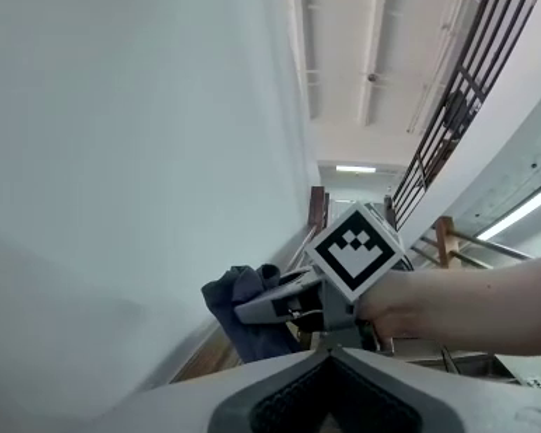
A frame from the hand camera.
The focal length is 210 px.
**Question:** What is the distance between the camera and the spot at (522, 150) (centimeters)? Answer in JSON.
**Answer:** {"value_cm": 83}

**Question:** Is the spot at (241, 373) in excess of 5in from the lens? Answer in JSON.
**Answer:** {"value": false}

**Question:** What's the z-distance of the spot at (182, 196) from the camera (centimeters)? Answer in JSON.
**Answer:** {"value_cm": 34}

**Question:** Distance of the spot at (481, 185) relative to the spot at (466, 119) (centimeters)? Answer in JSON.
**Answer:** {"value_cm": 82}

